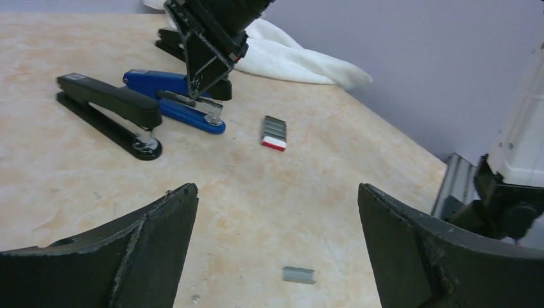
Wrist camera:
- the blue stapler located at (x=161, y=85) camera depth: 38 centimeters.
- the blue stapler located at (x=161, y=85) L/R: Left.
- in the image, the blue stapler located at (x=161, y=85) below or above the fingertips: Above.
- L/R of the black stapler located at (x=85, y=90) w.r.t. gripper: Left.
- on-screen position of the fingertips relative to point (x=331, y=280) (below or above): Above.
